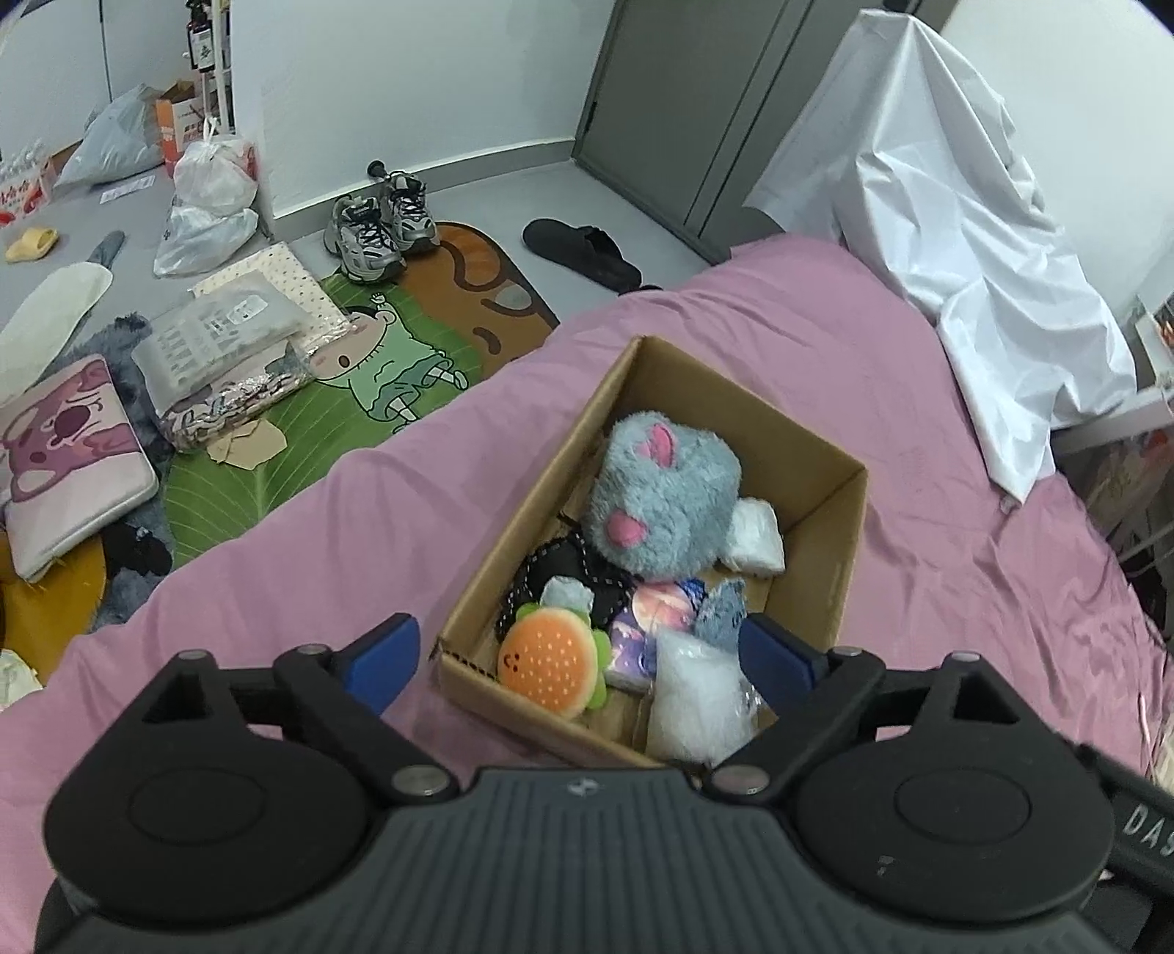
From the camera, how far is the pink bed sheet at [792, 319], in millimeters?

Close to 476 millimeters.

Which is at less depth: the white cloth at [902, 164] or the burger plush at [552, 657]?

The burger plush.

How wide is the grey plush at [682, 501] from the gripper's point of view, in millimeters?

My estimate is 73 millimeters.

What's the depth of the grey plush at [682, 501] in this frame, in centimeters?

It's roughly 26 centimeters from the lens.

